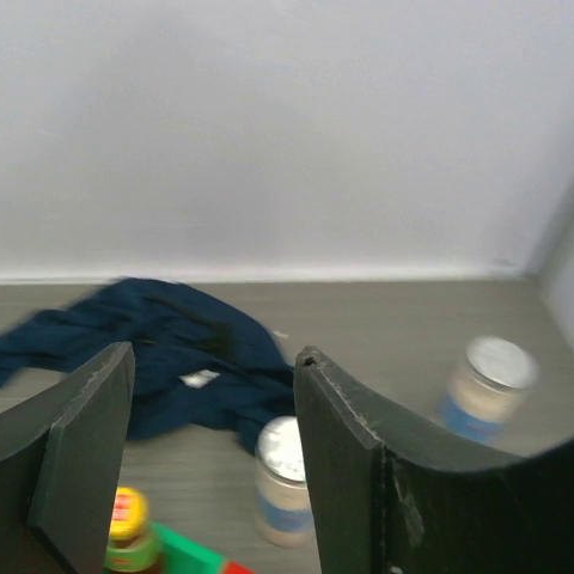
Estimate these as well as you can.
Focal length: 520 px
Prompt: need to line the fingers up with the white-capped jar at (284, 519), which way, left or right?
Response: right

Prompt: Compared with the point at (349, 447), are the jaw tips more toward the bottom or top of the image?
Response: top

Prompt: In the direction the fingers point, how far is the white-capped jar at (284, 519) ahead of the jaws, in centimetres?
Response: 6.0

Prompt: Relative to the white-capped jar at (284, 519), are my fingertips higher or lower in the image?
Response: higher

